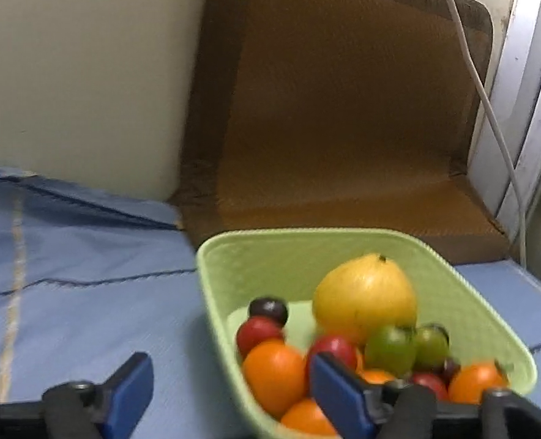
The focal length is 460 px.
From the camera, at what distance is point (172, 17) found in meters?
0.361

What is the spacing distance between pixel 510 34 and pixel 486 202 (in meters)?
0.239

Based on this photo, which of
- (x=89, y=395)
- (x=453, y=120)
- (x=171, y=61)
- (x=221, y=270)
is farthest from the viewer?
(x=453, y=120)

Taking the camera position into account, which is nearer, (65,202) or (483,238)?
(65,202)

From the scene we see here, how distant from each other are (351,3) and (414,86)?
0.127 meters

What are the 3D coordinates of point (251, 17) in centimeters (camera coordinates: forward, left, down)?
(36.3, 1.4, -17.3)

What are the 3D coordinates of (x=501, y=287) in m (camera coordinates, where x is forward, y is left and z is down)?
(0.396, -0.223, 0.061)

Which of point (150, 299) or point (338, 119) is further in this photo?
point (338, 119)

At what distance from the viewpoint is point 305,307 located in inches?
12.46

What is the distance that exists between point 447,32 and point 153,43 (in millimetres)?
311

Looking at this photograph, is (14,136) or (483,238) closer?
(14,136)

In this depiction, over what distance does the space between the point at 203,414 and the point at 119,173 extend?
10.24 inches

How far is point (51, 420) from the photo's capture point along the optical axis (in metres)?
0.077

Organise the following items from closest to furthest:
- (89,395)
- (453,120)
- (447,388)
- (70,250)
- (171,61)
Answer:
1. (89,395)
2. (447,388)
3. (70,250)
4. (171,61)
5. (453,120)

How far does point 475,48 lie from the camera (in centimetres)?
48.4

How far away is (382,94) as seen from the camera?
0.455m

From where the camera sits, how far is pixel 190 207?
0.426 m

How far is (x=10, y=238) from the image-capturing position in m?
0.334

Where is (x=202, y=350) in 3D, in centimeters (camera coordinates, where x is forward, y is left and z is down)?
(27.1, 4.1, 8.0)

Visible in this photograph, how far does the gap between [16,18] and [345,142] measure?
1.101ft

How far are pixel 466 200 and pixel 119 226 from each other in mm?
401

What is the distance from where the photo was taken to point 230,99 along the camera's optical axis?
1.309ft

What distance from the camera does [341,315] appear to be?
0.249 metres
